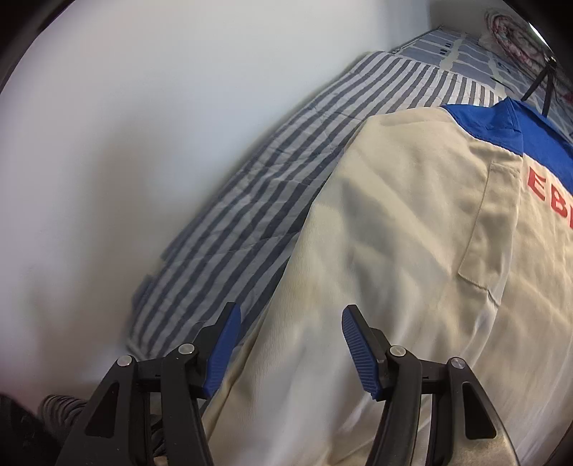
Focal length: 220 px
[INFO] white wall (x, y): <125, 143>
[INFO] the point at <239, 130> z-depth: 8.9 inches
[INFO] the point at <279, 238> depth: 8.0 inches
[INFO] can see the jacket: yes
